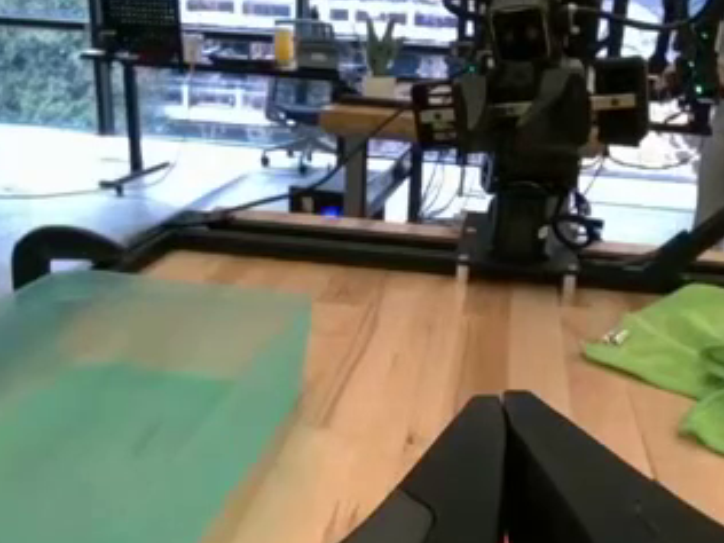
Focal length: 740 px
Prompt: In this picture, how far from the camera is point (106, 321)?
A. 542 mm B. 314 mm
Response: A.

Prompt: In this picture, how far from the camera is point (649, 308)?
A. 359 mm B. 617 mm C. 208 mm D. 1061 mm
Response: B.

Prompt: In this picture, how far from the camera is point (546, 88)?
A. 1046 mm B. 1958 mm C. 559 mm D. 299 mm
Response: C.

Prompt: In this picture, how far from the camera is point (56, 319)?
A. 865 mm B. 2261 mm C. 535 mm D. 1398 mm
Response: C.

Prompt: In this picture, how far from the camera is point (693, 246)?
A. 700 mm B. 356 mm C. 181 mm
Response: A.

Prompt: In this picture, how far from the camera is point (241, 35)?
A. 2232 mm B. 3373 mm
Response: B.

